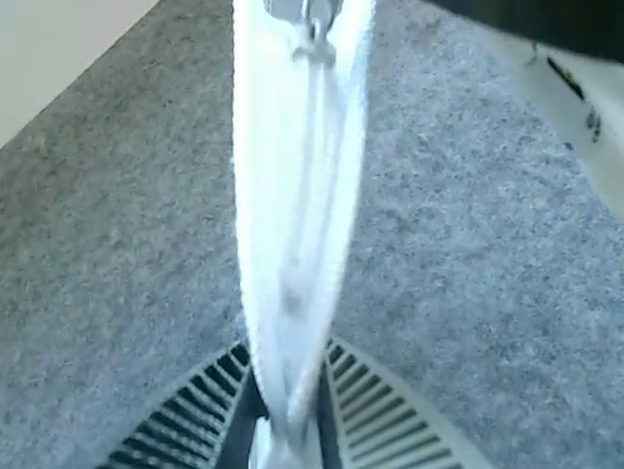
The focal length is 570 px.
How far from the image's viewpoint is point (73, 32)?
459 mm

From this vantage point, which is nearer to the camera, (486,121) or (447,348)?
(447,348)

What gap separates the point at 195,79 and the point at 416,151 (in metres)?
0.173

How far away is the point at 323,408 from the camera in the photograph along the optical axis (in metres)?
0.106

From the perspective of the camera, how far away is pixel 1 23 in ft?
1.375

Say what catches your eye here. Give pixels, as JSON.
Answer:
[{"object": "clear pouch", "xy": [295, 203]}]

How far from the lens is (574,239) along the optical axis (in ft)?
0.892

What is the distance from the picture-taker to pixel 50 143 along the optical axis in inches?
16.29

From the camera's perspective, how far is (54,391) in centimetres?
31.4

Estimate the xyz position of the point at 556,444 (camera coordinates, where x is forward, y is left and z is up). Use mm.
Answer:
(234, -101, -86)

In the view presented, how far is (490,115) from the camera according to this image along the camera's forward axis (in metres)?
0.317

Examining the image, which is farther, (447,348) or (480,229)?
(480,229)

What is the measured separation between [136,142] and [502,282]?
256 millimetres

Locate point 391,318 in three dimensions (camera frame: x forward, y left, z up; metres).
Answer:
(0.278, -0.039, -0.041)

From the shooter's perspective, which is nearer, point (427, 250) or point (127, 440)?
point (127, 440)

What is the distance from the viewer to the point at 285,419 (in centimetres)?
11.2

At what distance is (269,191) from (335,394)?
3.9 centimetres

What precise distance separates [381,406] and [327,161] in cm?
4.4
